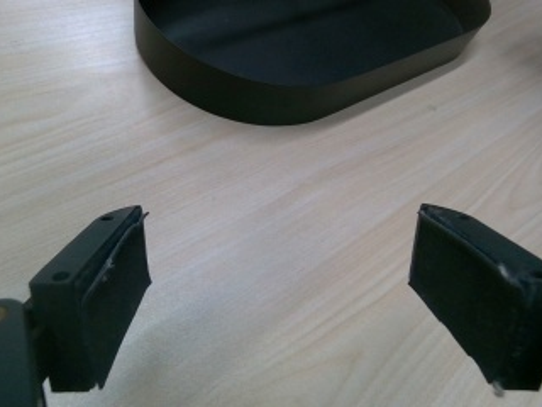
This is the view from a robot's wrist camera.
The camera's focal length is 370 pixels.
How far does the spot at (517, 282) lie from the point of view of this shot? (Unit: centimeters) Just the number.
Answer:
6.7
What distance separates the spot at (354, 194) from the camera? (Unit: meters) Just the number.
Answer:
0.199
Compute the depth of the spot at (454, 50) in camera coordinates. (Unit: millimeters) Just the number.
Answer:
281
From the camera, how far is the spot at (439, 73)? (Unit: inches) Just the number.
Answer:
11.2
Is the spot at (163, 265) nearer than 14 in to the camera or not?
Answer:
Yep.
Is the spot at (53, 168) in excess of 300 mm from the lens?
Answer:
Nope.
